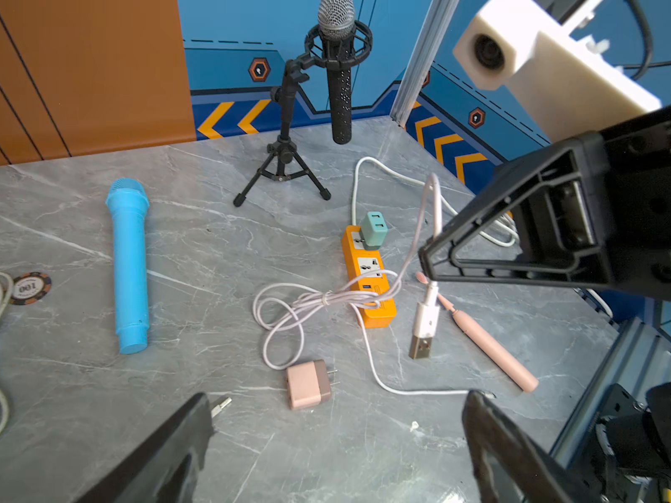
1. Find the distance between the pink electric toothbrush seen at (489, 348) and the camera. (Unit: mm) No need to be exact.
418
2. What's the depth of the teal adapter seen at (373, 229) in this frame, in mm? No need to be exact.
422
3. Camera distance of the orange power strip seen at (367, 279), in mm? No need to be exact.
421
4. the depth at the surface at (66, 483), in mm? No need to be exact.
252
5. Tell me how far it is between the poker chip seen at (29, 288) and the orange power strip seen at (367, 279). (Unit: mm) No need to be exact.
409
6. How far do you reckon the teal adapter seen at (373, 229) is from the pink electric toothbrush seen at (489, 348), in mm? No need to be exact.
238
